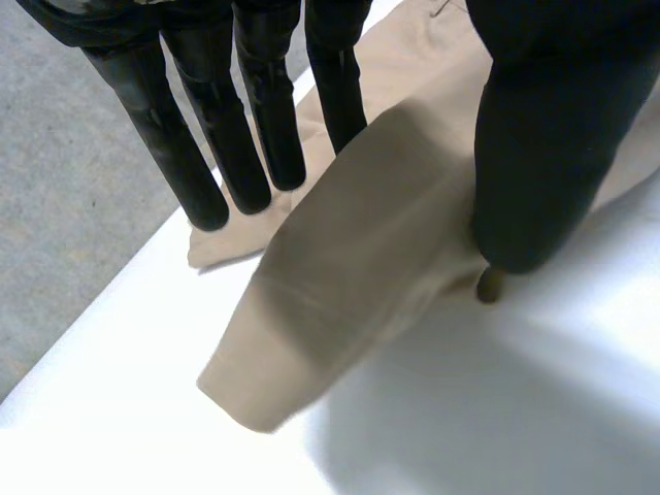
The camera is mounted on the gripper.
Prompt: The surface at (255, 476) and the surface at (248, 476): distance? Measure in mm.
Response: 5 mm

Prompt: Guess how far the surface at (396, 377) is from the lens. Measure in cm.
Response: 19.8 cm

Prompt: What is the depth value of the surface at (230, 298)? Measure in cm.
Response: 35.3 cm

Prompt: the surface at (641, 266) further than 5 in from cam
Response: yep

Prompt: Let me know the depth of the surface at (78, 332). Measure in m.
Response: 0.596 m

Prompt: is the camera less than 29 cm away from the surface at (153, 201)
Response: nope

